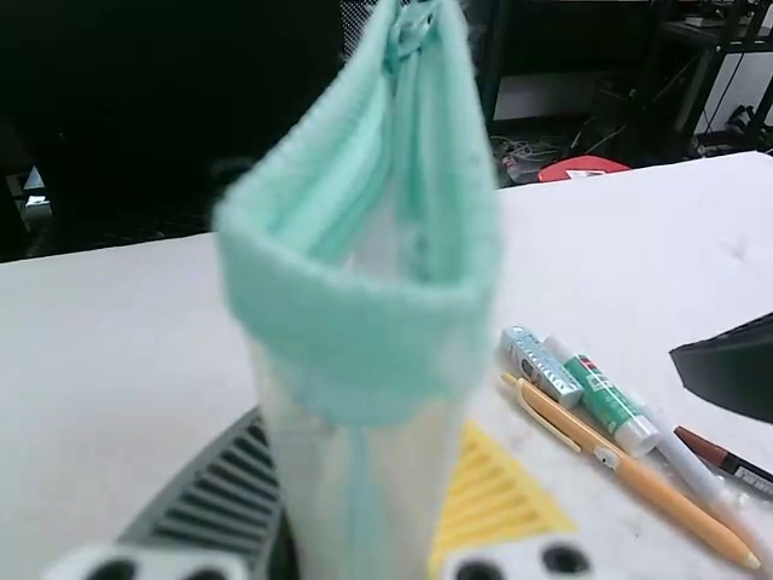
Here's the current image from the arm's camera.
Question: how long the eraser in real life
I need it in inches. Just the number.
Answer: 2.5

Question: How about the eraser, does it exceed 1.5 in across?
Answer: No.

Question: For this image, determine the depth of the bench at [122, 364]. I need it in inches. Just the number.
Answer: 12.8

